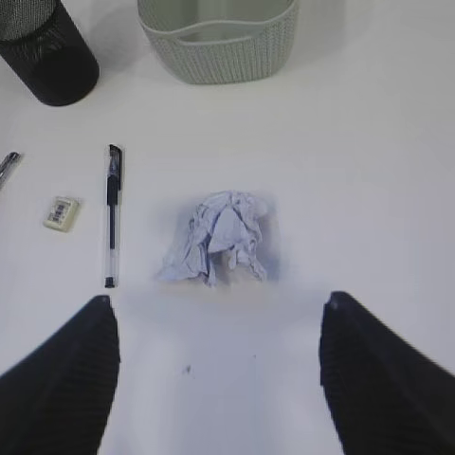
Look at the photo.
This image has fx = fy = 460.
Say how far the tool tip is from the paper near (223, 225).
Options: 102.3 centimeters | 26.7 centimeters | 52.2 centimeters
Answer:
26.7 centimeters
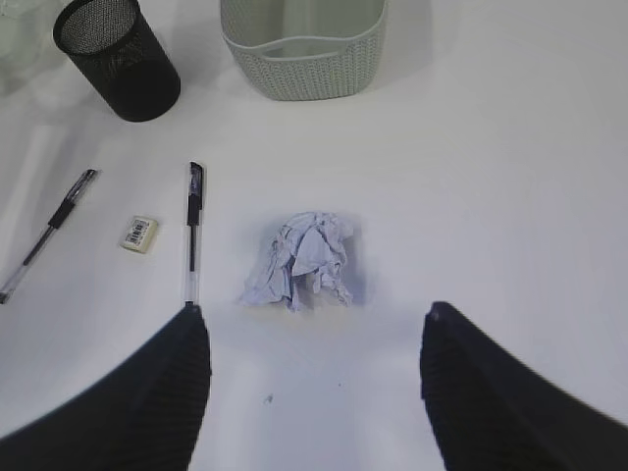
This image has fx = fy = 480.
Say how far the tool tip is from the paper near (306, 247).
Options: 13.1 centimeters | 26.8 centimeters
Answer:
26.8 centimeters
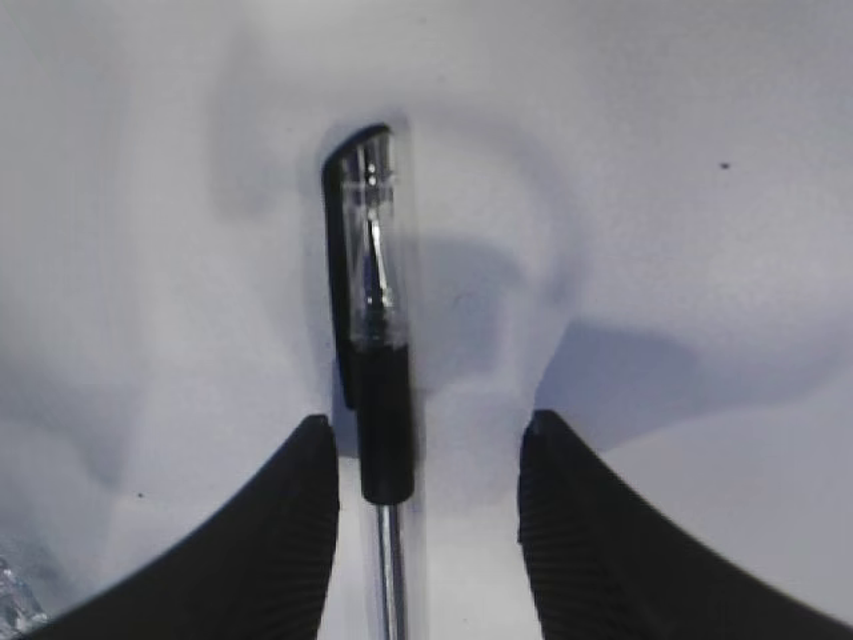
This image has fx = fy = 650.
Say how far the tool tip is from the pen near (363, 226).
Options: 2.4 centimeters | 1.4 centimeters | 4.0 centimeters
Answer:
4.0 centimeters
